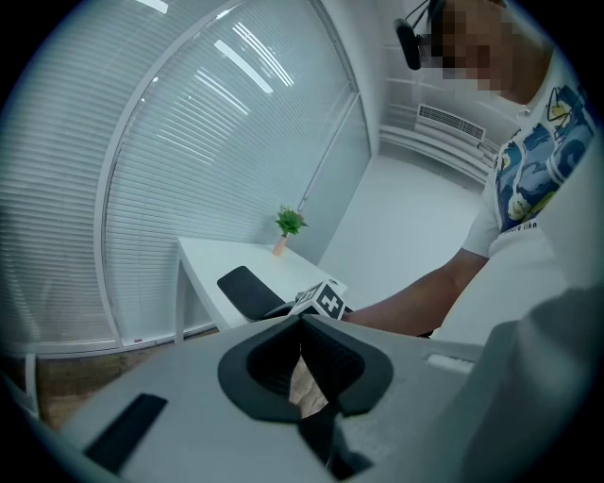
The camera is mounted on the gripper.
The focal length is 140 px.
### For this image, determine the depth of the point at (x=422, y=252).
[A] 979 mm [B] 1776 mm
[B]

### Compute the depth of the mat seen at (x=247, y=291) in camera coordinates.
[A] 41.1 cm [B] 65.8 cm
[A]

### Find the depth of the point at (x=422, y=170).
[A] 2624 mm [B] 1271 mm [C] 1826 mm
[C]

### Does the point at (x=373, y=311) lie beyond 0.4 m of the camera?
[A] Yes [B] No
[B]

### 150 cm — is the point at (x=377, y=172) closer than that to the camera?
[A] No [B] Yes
[A]

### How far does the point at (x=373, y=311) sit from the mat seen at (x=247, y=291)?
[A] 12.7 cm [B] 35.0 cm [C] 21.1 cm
[B]

